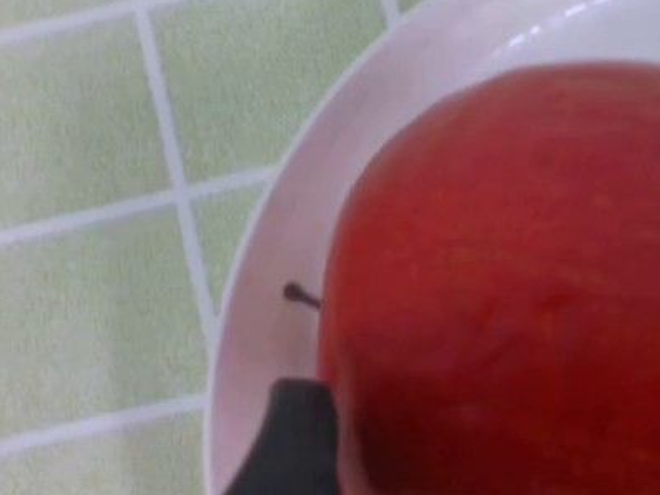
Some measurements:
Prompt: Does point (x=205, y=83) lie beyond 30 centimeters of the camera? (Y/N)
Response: N

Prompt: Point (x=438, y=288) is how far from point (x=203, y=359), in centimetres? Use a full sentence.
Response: The actual distance between point (x=203, y=359) and point (x=438, y=288) is close to 9.9 centimeters.

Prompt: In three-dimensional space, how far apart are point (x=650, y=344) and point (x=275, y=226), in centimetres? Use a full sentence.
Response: distance from point (x=650, y=344) to point (x=275, y=226) is roughly 9.9 centimeters

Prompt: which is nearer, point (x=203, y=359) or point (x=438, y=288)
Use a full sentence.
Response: For point (x=203, y=359) versus point (x=438, y=288), closer to the camera is point (x=438, y=288).

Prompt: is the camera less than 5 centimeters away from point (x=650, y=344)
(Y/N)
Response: N

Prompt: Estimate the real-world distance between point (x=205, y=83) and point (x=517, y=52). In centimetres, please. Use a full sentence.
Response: Between point (x=205, y=83) and point (x=517, y=52), the distance is 6.3 centimeters.

